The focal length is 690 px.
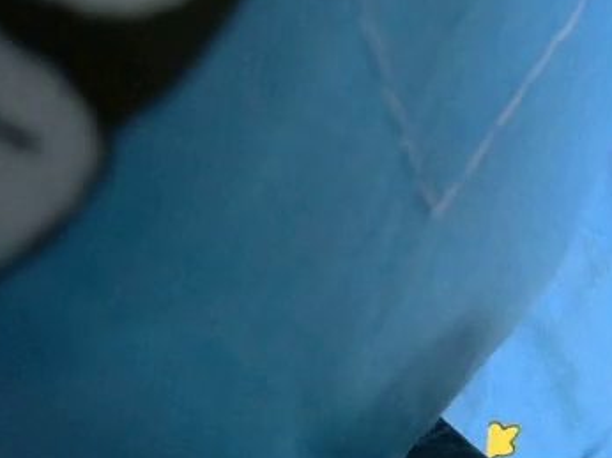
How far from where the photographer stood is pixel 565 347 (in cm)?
14.6

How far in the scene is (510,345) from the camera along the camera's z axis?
0.145 meters

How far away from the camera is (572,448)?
0.520 ft

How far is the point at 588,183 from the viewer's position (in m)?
0.128

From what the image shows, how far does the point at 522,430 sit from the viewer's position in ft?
0.513

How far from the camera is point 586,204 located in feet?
0.429

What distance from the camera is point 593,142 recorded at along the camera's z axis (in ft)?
0.404
